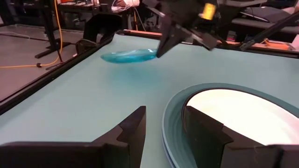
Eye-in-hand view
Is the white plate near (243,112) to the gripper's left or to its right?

Right!

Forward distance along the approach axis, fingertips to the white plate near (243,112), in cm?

The white plate near (243,112) is 14.7 centimeters ahead.

